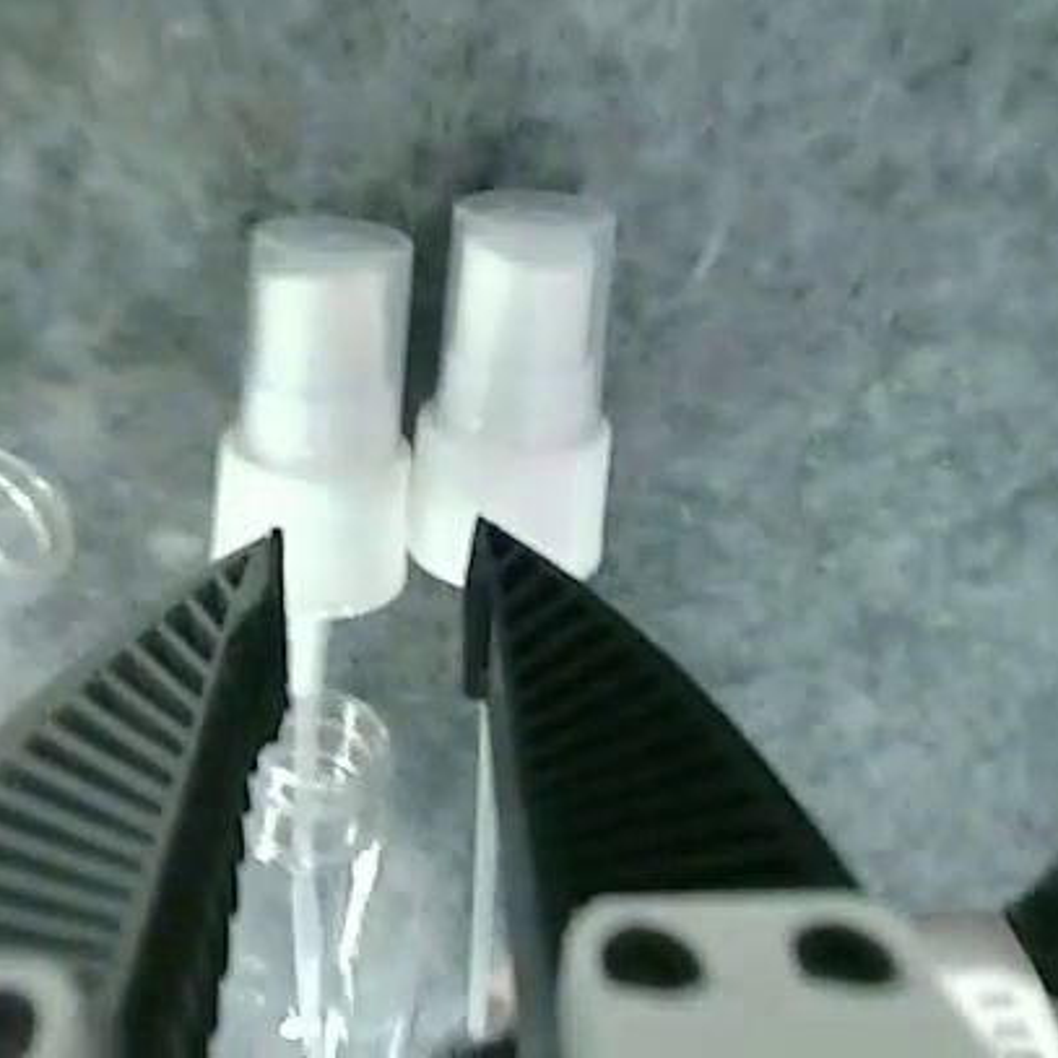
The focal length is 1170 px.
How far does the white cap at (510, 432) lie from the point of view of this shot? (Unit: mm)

130

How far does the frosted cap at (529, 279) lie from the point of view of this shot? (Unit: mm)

122

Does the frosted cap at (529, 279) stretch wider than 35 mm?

No

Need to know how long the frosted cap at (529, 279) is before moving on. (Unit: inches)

1

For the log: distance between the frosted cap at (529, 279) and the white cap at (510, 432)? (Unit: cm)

2

